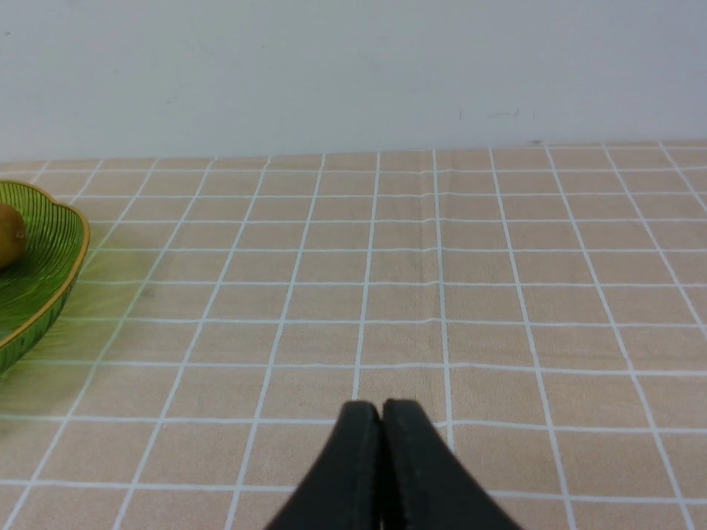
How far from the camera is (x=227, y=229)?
48.3 cm

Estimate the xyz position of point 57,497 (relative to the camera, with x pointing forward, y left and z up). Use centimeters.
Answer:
(29.9, 13.2, -10.4)

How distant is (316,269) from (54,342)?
16.2 cm

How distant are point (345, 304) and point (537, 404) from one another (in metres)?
0.130

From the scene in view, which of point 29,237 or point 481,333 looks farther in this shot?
point 29,237

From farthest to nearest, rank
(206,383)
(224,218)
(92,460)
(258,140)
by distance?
(258,140)
(224,218)
(206,383)
(92,460)

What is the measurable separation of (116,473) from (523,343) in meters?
0.219

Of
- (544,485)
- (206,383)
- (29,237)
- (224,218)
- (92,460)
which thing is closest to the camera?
(544,485)

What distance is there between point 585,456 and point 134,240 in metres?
0.330

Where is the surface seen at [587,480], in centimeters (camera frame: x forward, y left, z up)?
(29.4, -10.3, -9.5)

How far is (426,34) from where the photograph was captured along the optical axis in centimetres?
52.2

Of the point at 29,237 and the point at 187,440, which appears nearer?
the point at 187,440

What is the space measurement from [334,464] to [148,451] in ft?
0.834

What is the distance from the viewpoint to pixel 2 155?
0.598 meters

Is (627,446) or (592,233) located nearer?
(627,446)

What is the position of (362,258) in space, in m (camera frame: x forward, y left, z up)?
(0.446, -0.006, 0.005)

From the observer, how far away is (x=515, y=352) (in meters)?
0.364

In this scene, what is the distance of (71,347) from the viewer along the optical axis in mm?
383

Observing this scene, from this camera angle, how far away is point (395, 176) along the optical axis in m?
0.540

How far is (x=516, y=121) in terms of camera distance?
563 mm

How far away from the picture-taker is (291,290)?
419mm

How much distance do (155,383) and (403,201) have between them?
0.769ft

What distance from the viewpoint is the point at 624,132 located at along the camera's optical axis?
22.32 inches
